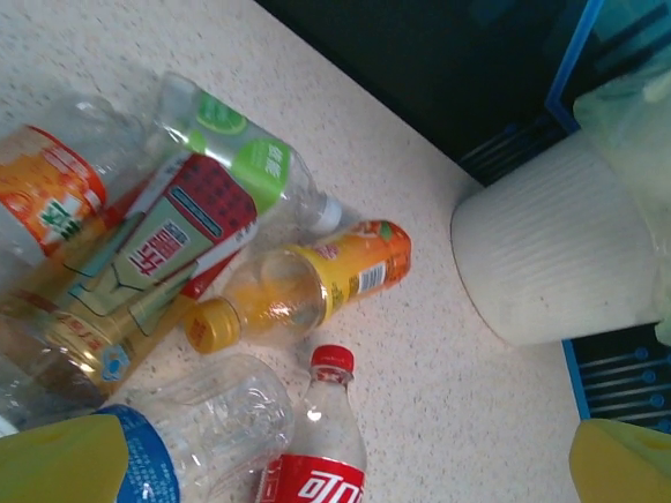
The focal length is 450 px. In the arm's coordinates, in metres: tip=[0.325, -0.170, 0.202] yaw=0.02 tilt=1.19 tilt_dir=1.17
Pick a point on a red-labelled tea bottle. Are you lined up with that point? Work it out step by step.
Red-labelled tea bottle: pixel (169, 247)
Where the gripper would land if lowered vertically: (66, 494)
Error right in the picture ≈ -0.004 m
Error up in the picture ≈ 0.108 m
Picture right, in the arm's axes = (cos(yaw), sin(yaw)) = (cos(0.02), sin(0.02)) = (1.000, 0.020)
Picture up, in the arm's axes = (-sin(yaw), cos(yaw)) = (-0.020, 1.000)
Move = error right * picture right + error up * picture up = -0.004 * (1.000, 0.020) + 0.108 * (-0.020, 1.000) = (-0.006, 0.108) m
New position = tip + move = (0.325, -0.170) + (-0.006, 0.108) = (0.319, -0.062) m
Length of the move = sqrt((-0.006)^2 + 0.108^2) = 0.108 m
Lined up (within 0.02 m)? 0.108 >= 0.02, so no
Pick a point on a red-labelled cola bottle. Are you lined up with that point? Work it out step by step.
Red-labelled cola bottle: pixel (318, 485)
Where the gripper would land if lowered vertically: (66, 494)
Error right in the picture ≈ 0.106 m
Error up in the picture ≈ 0.009 m
Picture right, in the arm's axes = (cos(yaw), sin(yaw)) = (cos(0.02), sin(0.02)) = (1.000, 0.020)
Picture up, in the arm's axes = (-sin(yaw), cos(yaw)) = (-0.020, 1.000)
Move = error right * picture right + error up * picture up = 0.106 * (1.000, 0.020) + 0.009 * (-0.020, 1.000) = (0.106, 0.011) m
New position = tip + move = (0.325, -0.170) + (0.106, 0.011) = (0.431, -0.159) m
Length of the move = sqrt(0.106^2 + 0.011^2) = 0.107 m
Lined up (within 0.02 m)? 0.107 >= 0.02, so no
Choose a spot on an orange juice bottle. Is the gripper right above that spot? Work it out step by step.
Orange juice bottle: pixel (318, 277)
Where the gripper would land if lowered vertically: (66, 494)
Error right in the picture ≈ 0.095 m
Error up in the picture ≈ 0.132 m
Picture right, in the arm's axes = (cos(yaw), sin(yaw)) = (cos(0.02), sin(0.02)) = (1.000, 0.020)
Picture up, in the arm's axes = (-sin(yaw), cos(yaw)) = (-0.020, 1.000)
Move = error right * picture right + error up * picture up = 0.095 * (1.000, 0.020) + 0.132 * (-0.020, 1.000) = (0.092, 0.134) m
New position = tip + move = (0.325, -0.170) + (0.092, 0.134) = (0.417, -0.036) m
Length of the move = sqrt(0.092^2 + 0.134^2) = 0.163 m
Lined up (within 0.02 m)? 0.163 >= 0.02, so no
